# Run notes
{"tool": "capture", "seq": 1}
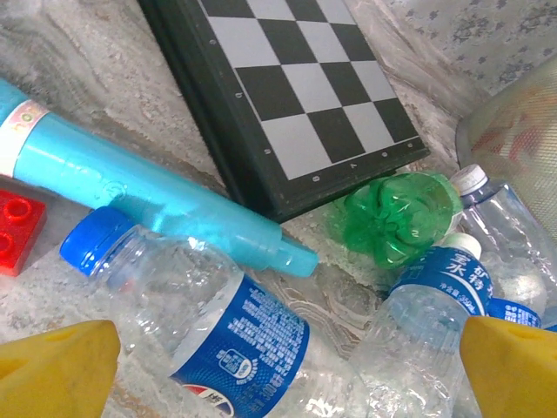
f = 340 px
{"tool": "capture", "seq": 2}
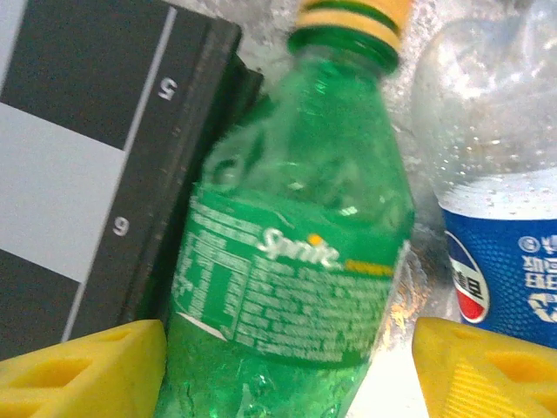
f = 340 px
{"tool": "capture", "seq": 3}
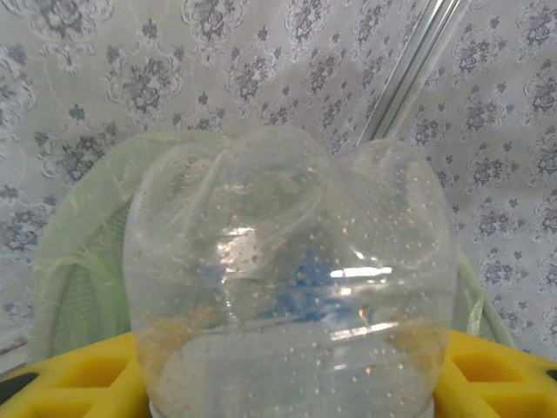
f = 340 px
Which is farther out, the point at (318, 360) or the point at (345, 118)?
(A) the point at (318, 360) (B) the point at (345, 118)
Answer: (B) the point at (345, 118)
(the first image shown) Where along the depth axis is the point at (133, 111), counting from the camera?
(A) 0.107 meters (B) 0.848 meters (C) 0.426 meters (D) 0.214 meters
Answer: (D) 0.214 meters
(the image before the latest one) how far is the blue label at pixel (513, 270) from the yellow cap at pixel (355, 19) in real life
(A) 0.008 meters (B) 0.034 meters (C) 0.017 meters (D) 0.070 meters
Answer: (D) 0.070 meters
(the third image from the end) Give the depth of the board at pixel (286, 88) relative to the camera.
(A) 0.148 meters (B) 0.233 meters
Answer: (B) 0.233 meters
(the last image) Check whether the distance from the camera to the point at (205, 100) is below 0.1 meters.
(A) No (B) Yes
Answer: (A) No
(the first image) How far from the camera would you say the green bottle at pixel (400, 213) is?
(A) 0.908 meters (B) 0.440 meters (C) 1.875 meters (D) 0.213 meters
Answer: (D) 0.213 meters
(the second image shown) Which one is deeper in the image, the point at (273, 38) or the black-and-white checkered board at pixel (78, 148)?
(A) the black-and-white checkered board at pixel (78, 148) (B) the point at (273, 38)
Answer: (B) the point at (273, 38)
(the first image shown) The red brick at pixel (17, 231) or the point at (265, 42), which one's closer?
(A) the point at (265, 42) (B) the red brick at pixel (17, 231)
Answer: (B) the red brick at pixel (17, 231)
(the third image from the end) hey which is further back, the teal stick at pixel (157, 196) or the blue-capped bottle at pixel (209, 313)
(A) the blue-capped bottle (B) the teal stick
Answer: (B) the teal stick
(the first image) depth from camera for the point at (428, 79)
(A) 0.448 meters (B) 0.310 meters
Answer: (A) 0.448 meters
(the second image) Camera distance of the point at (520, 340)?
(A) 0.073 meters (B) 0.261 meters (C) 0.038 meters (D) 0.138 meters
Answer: (A) 0.073 meters
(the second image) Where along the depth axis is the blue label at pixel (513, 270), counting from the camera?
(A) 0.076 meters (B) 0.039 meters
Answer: (A) 0.076 meters
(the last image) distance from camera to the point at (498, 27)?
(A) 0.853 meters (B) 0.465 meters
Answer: (B) 0.465 meters
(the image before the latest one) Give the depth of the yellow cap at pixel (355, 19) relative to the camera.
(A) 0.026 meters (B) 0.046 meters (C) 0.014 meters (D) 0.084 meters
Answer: (D) 0.084 meters
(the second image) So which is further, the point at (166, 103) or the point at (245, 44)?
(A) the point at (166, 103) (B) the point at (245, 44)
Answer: (B) the point at (245, 44)
